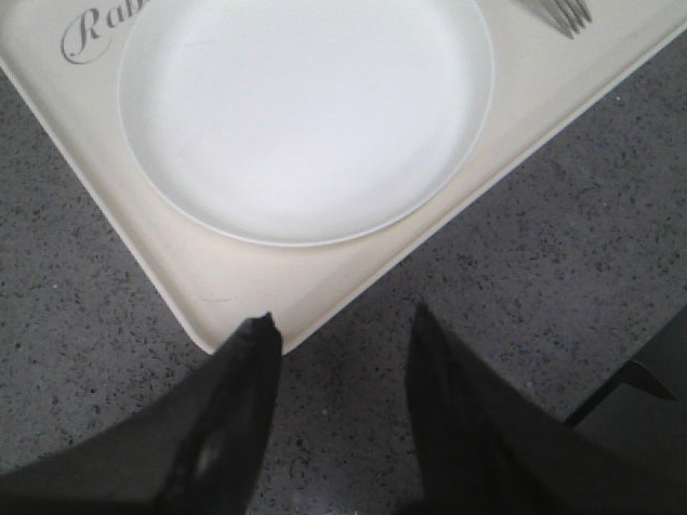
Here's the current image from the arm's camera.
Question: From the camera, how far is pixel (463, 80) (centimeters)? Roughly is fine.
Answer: About 26 centimeters.

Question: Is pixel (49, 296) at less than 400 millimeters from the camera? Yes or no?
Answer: Yes.

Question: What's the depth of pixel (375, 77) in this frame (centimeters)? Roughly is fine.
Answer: About 27 centimeters.

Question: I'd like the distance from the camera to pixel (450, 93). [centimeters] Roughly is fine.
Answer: About 27 centimeters.

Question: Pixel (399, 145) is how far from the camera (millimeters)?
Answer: About 262 millimeters.

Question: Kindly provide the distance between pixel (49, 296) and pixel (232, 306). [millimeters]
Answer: About 90 millimeters.

